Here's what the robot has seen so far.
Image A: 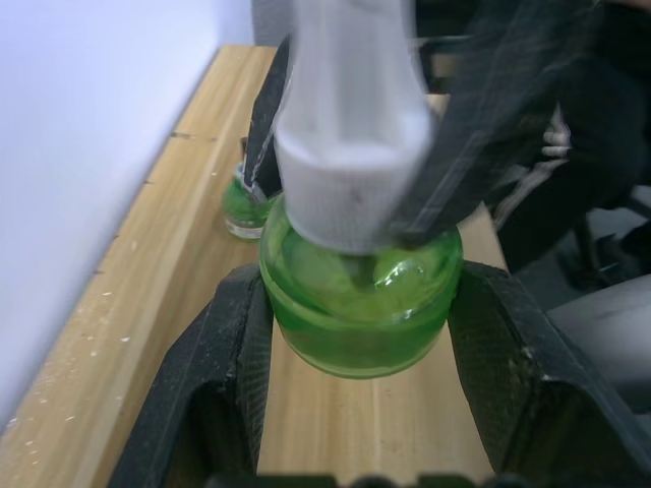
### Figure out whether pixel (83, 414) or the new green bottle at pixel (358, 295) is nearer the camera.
the new green bottle at pixel (358, 295)

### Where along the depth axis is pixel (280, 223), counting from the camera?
80 mm

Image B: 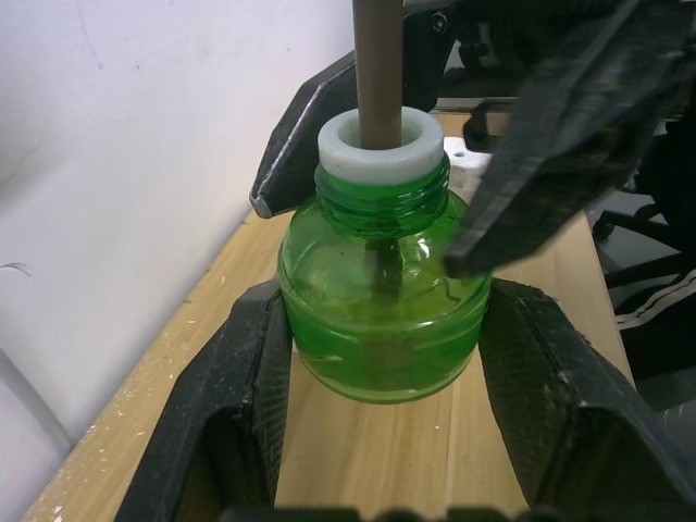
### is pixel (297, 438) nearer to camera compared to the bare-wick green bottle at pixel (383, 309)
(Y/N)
N

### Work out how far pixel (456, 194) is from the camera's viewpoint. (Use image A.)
62 mm

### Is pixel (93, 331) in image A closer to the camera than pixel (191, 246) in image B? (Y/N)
Y

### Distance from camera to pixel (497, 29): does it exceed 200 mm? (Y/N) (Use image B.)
N

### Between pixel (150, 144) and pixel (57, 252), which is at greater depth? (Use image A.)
pixel (150, 144)

